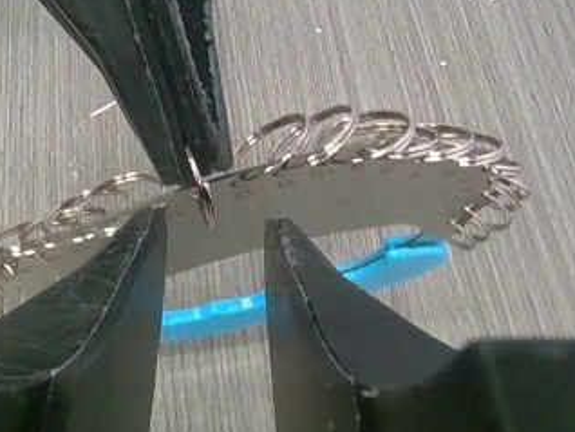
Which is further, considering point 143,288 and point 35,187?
point 35,187

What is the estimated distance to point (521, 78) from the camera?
1.334ft

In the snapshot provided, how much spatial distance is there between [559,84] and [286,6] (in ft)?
0.531

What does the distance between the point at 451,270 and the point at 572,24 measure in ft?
0.618

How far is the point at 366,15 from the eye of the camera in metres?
0.401

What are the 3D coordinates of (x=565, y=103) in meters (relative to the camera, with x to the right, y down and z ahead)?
(0.155, -0.063, 0.406)

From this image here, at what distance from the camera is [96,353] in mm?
78

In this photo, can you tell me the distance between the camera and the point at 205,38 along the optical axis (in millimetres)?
121

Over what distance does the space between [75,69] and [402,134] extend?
0.758 feet

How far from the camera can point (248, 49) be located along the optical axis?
375 mm

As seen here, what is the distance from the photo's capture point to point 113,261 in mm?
113

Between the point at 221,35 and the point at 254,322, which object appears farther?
the point at 221,35

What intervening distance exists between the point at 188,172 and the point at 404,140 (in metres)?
0.054

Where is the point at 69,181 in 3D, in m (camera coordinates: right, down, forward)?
(-0.102, -0.016, 0.324)

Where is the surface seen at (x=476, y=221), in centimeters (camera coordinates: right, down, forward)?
(5.2, 0.1, 20.2)

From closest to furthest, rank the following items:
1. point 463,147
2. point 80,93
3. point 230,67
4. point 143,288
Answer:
point 143,288, point 463,147, point 80,93, point 230,67

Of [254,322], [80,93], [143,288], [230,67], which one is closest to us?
[143,288]

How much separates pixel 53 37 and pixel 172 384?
18.6 cm

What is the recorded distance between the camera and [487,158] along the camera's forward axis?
18.1cm

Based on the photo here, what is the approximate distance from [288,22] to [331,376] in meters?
0.341

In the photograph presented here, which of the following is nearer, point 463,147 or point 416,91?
point 463,147

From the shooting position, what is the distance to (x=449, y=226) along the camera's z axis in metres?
0.201

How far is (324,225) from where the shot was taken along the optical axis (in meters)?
0.179
